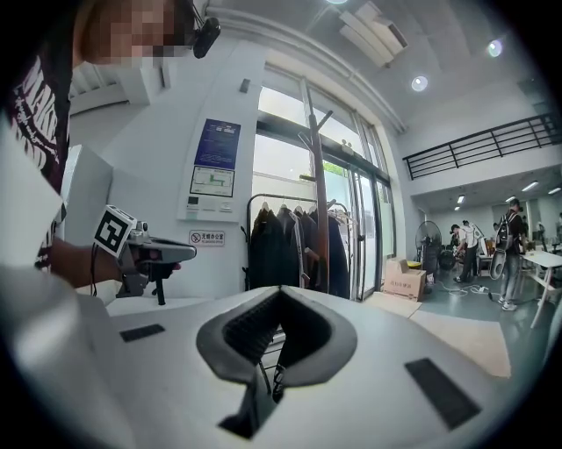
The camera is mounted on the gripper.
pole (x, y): (320, 203)
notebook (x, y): no notebook in view
